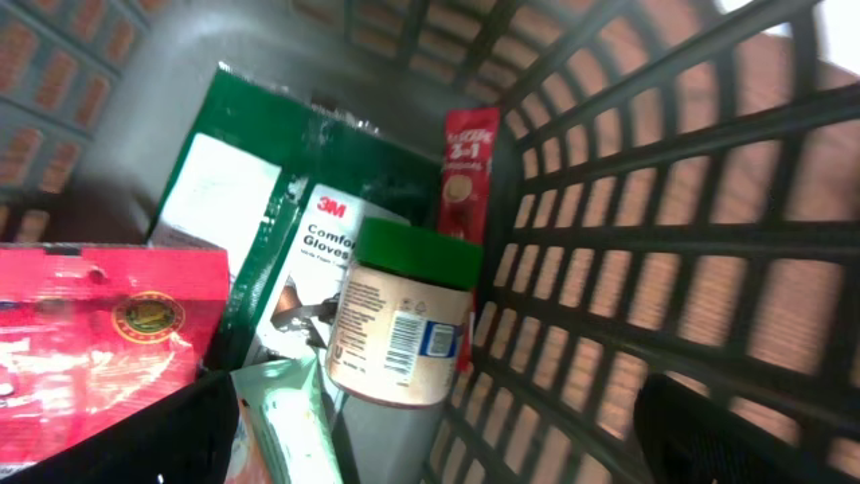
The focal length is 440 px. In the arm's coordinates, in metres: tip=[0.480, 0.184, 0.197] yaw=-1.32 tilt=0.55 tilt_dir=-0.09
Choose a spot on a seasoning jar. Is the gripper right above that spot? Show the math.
Seasoning jar: at (413, 274)
Spot straight below the gripper: (384, 329)
Gap right in the picture ≈ 0.013 m
Gap up in the picture ≈ 0.025 m
Picture right, in the arm's axes = (cos(yaw), sin(yaw)) = (cos(-1.32), sin(-1.32)) = (0.248, -0.969)
Picture up, in the arm's axes = (-sin(yaw), cos(yaw)) = (0.969, 0.248)
Move = gap right × picture right + gap up × picture up = 0.013 × (0.248, -0.969) + 0.025 × (0.969, 0.248) = (0.027, -0.006) m
Target = tip + move = (0.480, 0.184) + (0.027, -0.006) = (0.507, 0.178) m
Distance to move = √(0.027² + (-0.006)²) = 0.028 m
Lined up (within 0.02 m)? 0.028 ≥ 0.02, so no
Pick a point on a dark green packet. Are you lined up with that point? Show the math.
Dark green packet: at (324, 152)
Spot straight below the gripper: (384, 329)
Gap right in the picture ≈ -0.031 m
Gap up in the picture ≈ 0.094 m
Picture right, in the arm's axes = (cos(yaw), sin(yaw)) = (cos(-1.32), sin(-1.32)) = (0.248, -0.969)
Picture up, in the arm's axes = (-sin(yaw), cos(yaw)) = (0.969, 0.248)
Move = gap right × picture right + gap up × picture up = -0.031 × (0.248, -0.969) + 0.094 × (0.969, 0.248) = (0.083, 0.053) m
Target = tip + move = (0.480, 0.184) + (0.083, 0.053) = (0.563, 0.237) m
Distance to move = √(0.083² + 0.053²) = 0.098 m
Lined up (within 0.02 m)? 0.098 ≥ 0.02, so no
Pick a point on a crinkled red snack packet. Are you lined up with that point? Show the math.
Crinkled red snack packet: at (112, 309)
Spot straight below the gripper: (384, 329)
Gap right in the picture ≈ -0.122 m
Gap up in the picture ≈ 0.007 m
Picture right, in the arm's axes = (cos(yaw), sin(yaw)) = (cos(-1.32), sin(-1.32)) = (0.248, -0.969)
Picture up, in the arm's axes = (-sin(yaw), cos(yaw)) = (0.969, 0.248)
Move = gap right × picture right + gap up × picture up = -0.122 × (0.248, -0.969) + 0.007 × (0.969, 0.248) = (-0.023, 0.120) m
Target = tip + move = (0.480, 0.184) + (-0.023, 0.120) = (0.457, 0.304) m
Distance to move = √((-0.023)² + 0.120²) = 0.122 m
Lined up (within 0.02 m)? 0.122 ≥ 0.02, so no
